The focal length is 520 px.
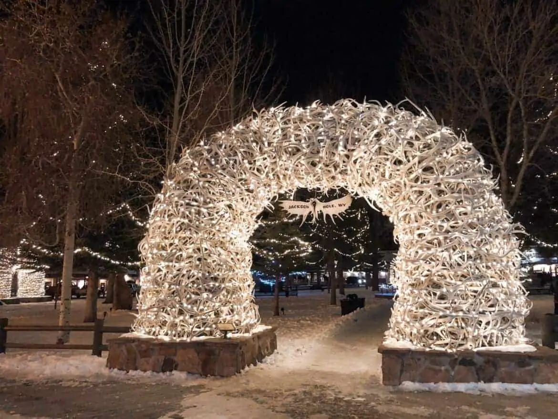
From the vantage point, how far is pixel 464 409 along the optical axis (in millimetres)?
6242

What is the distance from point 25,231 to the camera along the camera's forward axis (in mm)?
12836

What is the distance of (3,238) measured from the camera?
1318cm

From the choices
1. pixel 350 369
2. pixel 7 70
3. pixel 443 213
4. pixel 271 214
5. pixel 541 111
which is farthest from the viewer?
pixel 271 214

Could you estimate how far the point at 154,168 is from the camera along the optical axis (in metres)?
14.0

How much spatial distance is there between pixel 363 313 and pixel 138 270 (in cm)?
983

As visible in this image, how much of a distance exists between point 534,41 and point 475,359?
10312mm

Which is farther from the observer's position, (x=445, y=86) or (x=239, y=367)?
(x=445, y=86)

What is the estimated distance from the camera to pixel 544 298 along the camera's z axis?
25.9 metres

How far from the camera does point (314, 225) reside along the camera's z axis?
26812 mm

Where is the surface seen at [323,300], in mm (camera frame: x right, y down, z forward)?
(2469, 5085, 28859)

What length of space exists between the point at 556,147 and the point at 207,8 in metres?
11.7

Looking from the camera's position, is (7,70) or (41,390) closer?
(41,390)

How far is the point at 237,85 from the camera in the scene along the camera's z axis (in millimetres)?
19297

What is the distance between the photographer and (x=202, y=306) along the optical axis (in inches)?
327

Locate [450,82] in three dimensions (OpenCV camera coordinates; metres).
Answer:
(5.37, -3.95, 16.09)

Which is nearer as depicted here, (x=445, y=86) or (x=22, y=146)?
(x=22, y=146)

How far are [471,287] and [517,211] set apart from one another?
43.8 ft

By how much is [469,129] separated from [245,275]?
33.7 ft

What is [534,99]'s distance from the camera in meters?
14.3

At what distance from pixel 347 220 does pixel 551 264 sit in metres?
25.6

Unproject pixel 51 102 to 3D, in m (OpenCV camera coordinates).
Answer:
(-5.86, -2.76, 13.30)

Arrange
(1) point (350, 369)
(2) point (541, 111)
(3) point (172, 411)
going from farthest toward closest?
(2) point (541, 111)
(1) point (350, 369)
(3) point (172, 411)
